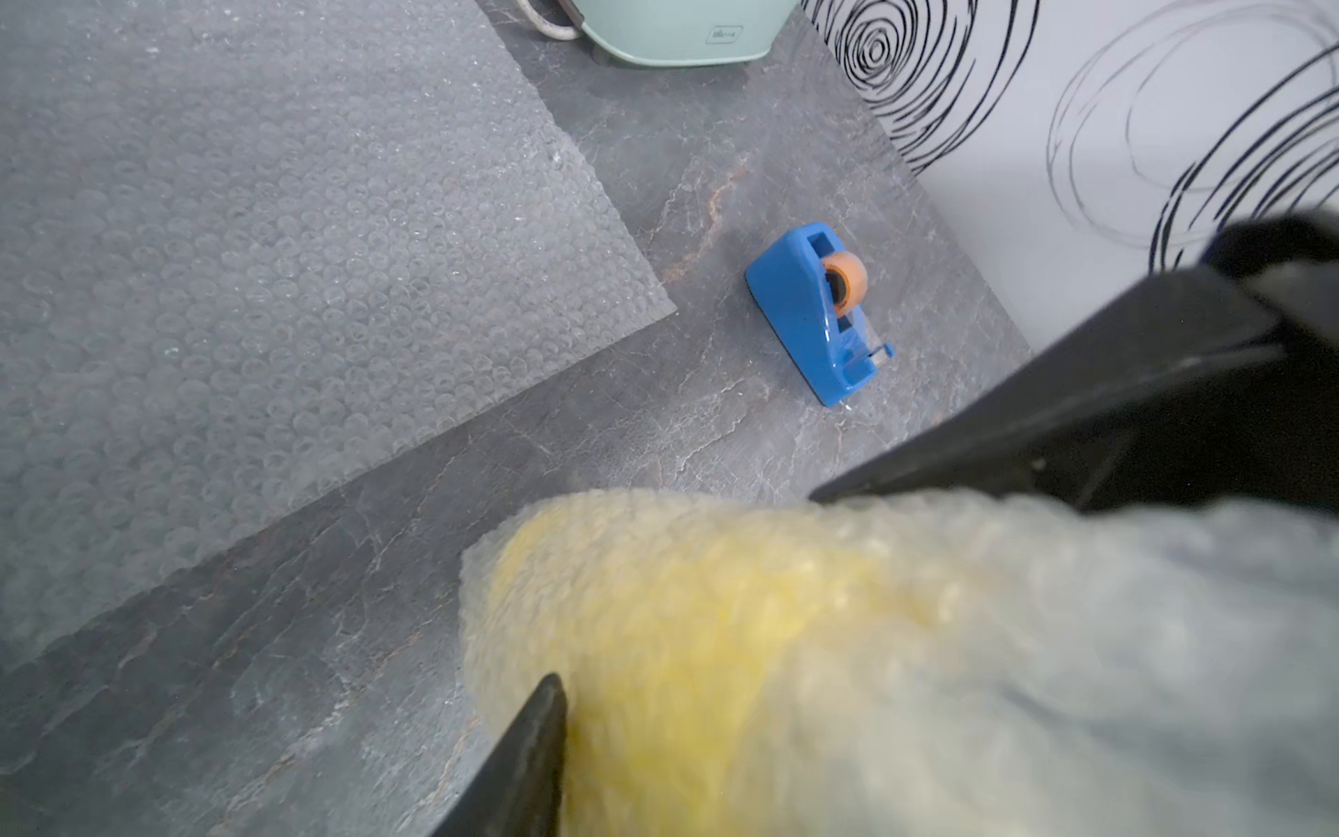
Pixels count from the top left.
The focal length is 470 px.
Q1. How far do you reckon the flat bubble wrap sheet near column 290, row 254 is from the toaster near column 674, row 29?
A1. 29.2 cm

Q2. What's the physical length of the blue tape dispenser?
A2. 11.5 cm

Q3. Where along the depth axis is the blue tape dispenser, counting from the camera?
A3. 32.2 cm

